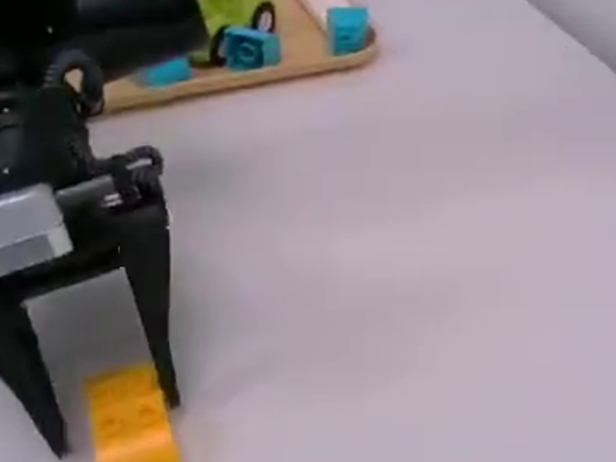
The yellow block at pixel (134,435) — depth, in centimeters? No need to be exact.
27 centimeters

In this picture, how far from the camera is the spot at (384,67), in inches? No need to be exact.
21 inches

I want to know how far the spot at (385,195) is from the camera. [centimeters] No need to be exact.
41 centimeters

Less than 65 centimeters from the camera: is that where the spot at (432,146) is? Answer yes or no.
Yes

